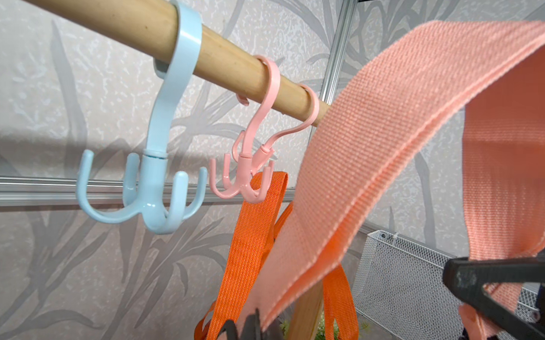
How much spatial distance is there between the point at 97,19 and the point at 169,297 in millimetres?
579

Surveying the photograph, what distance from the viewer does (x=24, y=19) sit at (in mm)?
304

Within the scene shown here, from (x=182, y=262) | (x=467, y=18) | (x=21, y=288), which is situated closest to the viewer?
(x=21, y=288)

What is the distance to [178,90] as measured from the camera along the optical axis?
0.492 feet

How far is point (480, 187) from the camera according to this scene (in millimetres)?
154

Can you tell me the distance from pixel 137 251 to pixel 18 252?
174 mm

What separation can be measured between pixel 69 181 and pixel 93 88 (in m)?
0.134

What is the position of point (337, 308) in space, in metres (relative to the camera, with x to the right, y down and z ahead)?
(0.072, 0.144, 0.271)

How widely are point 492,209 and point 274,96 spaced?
0.157m

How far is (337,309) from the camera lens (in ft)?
0.889

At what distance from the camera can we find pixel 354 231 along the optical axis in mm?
72

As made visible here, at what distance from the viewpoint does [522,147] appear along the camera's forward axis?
0.141 metres

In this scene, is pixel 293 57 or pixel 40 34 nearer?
pixel 40 34

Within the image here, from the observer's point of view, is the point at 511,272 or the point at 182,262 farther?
the point at 182,262

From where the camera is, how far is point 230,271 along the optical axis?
0.916 ft

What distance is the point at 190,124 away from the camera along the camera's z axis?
0.503m

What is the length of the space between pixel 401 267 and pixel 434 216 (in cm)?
14.4

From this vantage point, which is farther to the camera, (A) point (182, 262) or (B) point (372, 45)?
(B) point (372, 45)

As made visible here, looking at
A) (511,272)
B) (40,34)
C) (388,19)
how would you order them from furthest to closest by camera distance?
(388,19), (40,34), (511,272)

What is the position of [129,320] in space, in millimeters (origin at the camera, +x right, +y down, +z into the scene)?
(-298, 293, 491)

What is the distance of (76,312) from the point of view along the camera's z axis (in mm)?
412

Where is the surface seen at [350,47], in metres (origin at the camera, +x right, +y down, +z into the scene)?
(0.231, -0.340, 0.781)

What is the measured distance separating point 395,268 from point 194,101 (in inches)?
24.19
